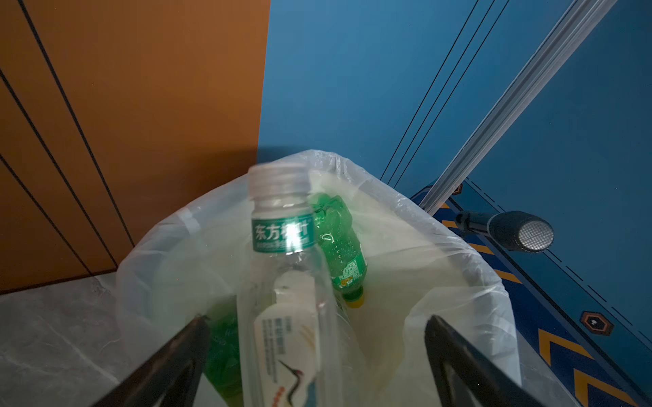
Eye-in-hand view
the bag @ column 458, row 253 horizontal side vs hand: Right
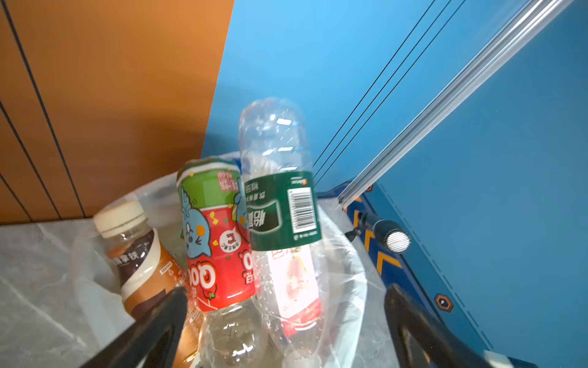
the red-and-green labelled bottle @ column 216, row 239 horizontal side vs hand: Left
